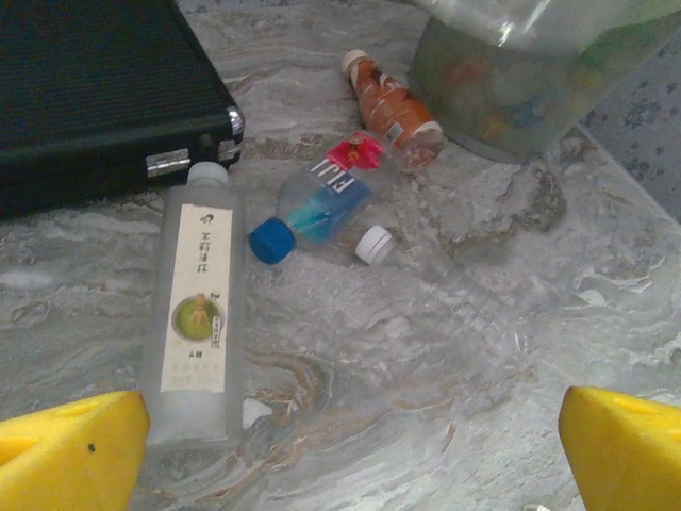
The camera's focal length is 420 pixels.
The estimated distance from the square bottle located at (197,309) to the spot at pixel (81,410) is seventeen centimetres.
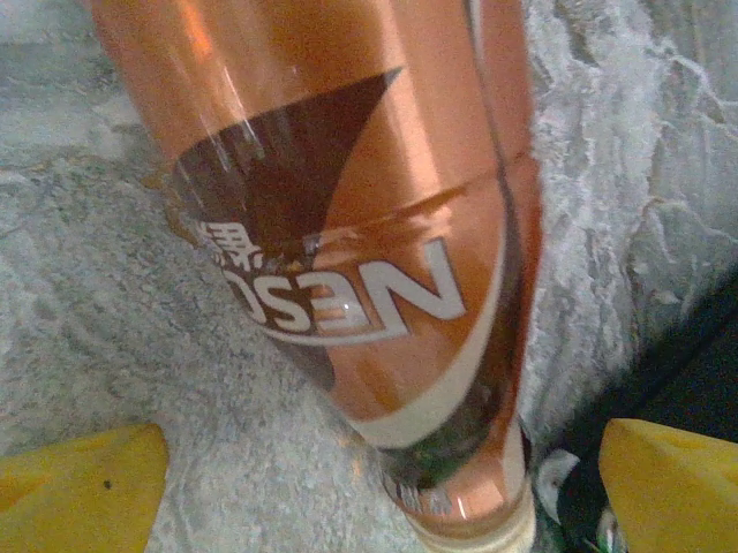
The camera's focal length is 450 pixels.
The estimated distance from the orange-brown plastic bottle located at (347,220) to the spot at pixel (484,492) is seven centimetres.
